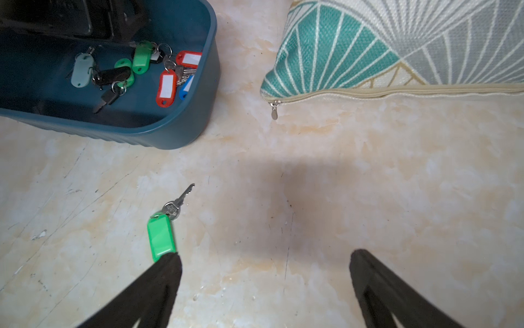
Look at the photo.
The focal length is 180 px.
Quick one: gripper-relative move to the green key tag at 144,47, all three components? 170 mm left / 107 mm up / 233 mm forward
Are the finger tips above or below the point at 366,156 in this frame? below
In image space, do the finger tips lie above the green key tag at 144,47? no
